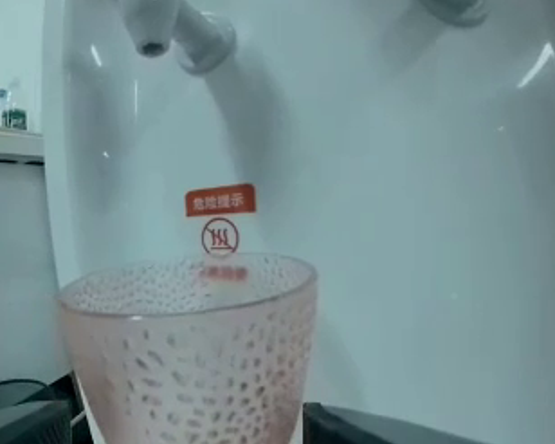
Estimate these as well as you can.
Seen from the camera, of the spot at (161,174) and the spot at (415,118) the further one is the spot at (161,174).
The z-distance from the camera to the spot at (209,183) is 119 mm.
Straight-line distance, the spot at (267,129) to the spot at (209,183): 33 mm.
The camera sees the spot at (267,129) at a depth of 114 mm.
